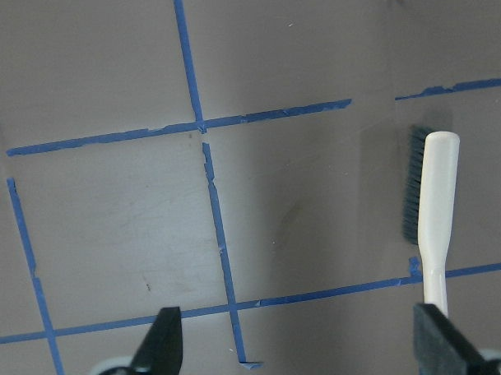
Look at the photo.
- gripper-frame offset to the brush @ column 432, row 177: Right: 7 in, up: 1 in, forward: 11 in
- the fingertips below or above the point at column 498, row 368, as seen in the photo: Above
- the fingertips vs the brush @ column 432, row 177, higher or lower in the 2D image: Lower
